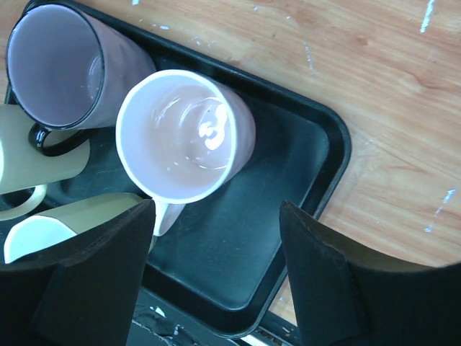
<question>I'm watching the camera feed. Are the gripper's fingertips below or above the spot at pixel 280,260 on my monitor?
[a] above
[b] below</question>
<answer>a</answer>
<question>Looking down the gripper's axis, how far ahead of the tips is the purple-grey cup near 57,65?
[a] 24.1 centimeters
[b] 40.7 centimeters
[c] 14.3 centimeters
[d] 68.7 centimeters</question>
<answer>c</answer>
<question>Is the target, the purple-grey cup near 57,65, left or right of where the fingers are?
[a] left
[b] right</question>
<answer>a</answer>
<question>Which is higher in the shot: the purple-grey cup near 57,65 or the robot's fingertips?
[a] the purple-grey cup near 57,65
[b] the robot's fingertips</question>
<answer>a</answer>
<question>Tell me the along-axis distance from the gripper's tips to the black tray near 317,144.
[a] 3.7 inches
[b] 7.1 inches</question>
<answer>a</answer>
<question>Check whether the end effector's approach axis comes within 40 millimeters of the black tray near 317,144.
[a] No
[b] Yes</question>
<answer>a</answer>
